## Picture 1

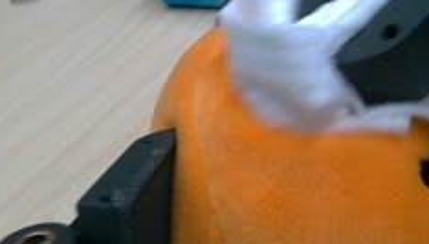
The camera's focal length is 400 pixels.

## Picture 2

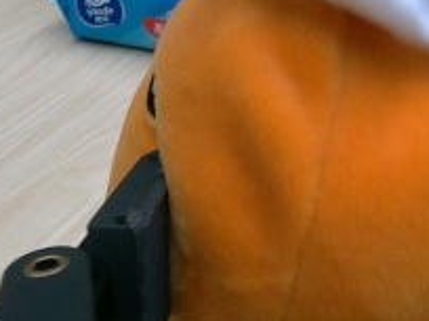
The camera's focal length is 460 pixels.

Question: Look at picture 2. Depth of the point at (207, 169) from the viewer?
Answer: 73 millimetres from the camera.

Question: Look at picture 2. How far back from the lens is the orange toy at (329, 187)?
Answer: I'd estimate 66 millimetres.

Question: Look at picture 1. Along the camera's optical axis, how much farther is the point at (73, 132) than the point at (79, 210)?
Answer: It's 200 millimetres farther away.

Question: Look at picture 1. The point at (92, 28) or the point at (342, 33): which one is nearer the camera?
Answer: The nearer one is the point at (342, 33).

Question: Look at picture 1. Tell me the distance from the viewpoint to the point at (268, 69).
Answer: Roughly 81 millimetres from the viewpoint.

